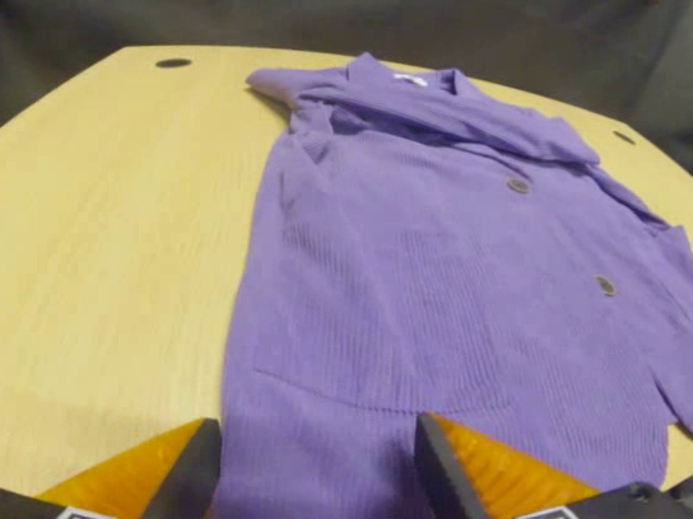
- Find a purple garment. Give the pixel, then the depth in cm. Return JSON.
- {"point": [450, 294], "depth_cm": 24.1}
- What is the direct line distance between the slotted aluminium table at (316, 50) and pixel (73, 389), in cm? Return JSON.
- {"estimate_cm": null}
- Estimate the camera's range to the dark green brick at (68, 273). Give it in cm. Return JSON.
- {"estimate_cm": null}
